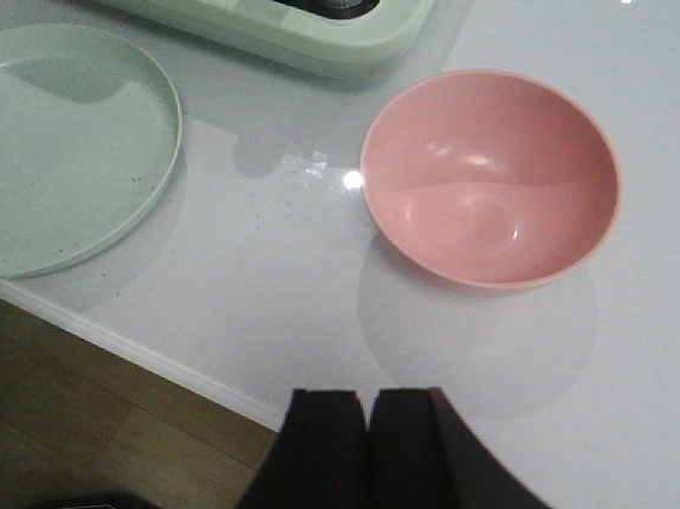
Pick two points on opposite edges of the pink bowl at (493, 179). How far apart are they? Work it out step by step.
True span ~ 13.1 cm
Edges: (364, 180), (618, 180)
Span in pixels = 618 - 364 = 254 px
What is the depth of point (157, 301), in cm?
33.5
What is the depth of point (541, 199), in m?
0.354
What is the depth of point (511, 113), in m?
0.347
